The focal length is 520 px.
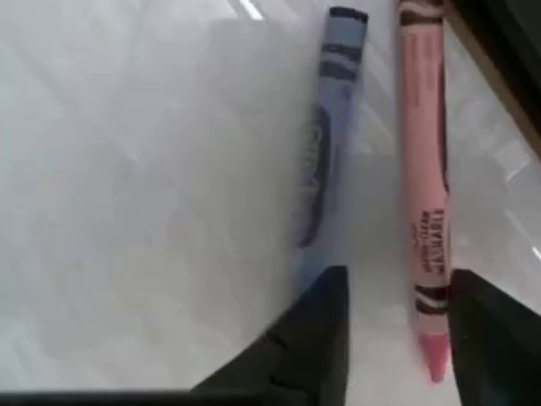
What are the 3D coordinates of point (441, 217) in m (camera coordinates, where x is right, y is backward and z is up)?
(0.034, -0.099, -0.003)

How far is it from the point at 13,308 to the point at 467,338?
0.087m

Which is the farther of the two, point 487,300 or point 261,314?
point 261,314

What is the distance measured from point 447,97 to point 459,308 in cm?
4.0

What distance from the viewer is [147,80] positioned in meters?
0.099

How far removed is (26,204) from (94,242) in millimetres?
14

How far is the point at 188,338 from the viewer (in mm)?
109

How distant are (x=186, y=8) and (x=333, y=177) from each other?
41 millimetres

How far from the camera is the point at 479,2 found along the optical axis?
3.61 inches

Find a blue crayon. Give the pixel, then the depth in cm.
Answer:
(317, 155), 9.7 cm

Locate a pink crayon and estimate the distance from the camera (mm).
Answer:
(422, 218), 99 mm

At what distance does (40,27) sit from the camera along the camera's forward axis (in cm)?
9.8

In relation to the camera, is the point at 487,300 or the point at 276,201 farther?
the point at 276,201

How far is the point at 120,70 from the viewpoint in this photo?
0.326 feet

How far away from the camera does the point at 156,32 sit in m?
0.098

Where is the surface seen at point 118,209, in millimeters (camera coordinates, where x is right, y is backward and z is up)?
(-29, -104, -1)

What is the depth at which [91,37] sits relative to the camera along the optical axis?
0.323 ft

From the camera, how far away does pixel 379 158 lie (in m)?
0.099
